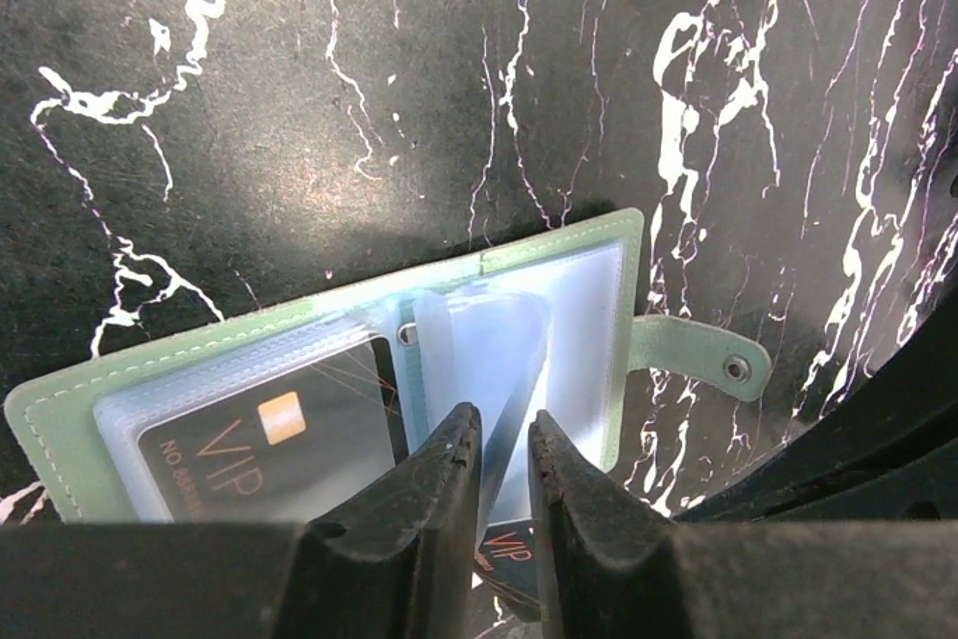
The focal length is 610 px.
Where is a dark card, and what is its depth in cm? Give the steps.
Position in the image: (276, 451)
Edge pixels: (164, 498), (398, 406)
Size in pixels = √((398 - 164)² + (498 - 406)²) = 251 px
Actual size ≈ 5.5 cm
Distance from the camera = focal length × actual size / size in pixels = 610 × 5.5 / 251 = 13.4 cm
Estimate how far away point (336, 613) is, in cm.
4.5
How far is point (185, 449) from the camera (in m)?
0.123
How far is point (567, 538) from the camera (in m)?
0.072
